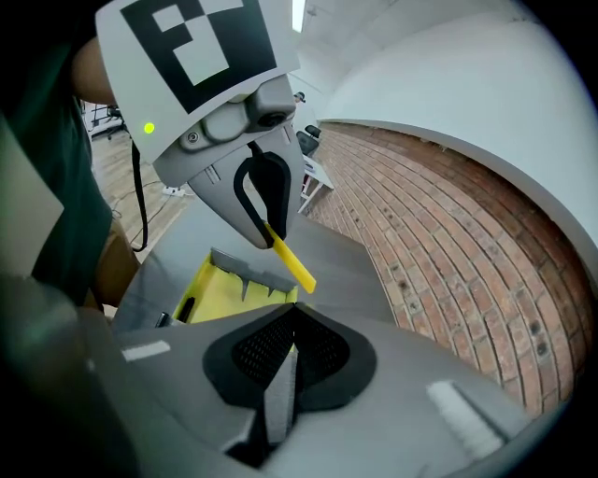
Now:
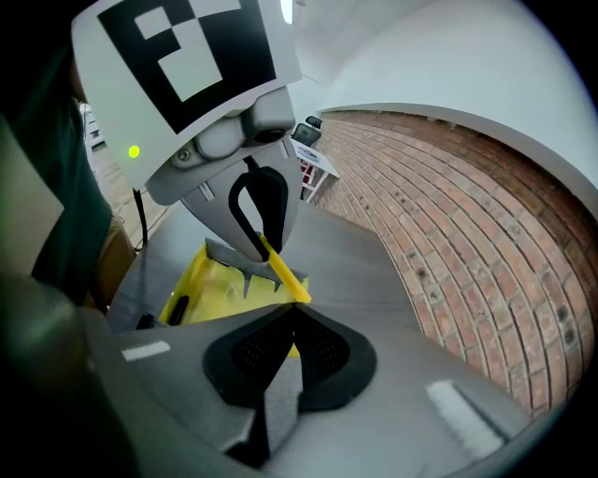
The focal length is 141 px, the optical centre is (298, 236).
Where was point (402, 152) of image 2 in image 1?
[393, 170]
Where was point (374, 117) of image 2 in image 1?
[370, 133]
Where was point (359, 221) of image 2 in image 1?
[348, 233]
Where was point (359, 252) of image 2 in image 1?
[345, 263]
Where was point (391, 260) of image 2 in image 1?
[376, 271]
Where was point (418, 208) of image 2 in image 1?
[403, 225]
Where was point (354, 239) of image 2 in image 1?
[342, 251]
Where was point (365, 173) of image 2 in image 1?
[358, 187]
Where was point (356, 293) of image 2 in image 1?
[340, 301]
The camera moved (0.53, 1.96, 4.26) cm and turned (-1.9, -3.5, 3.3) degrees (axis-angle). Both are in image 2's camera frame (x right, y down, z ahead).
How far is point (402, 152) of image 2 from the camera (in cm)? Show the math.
In image 1: (393, 170)
Lens distortion: too large to triangulate
Depth: about 64.0 cm
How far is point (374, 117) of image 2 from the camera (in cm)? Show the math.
In image 1: (370, 133)
Lens distortion: too large to triangulate
Depth: about 93.1 cm
